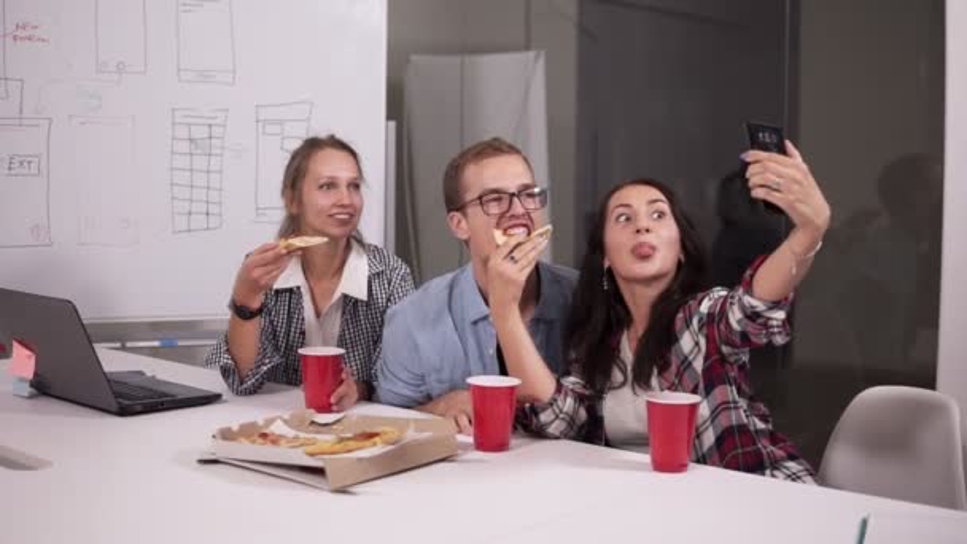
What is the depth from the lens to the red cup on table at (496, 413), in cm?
167.8
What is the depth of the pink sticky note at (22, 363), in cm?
213.2
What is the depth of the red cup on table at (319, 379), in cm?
196.9
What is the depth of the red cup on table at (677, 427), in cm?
153.7
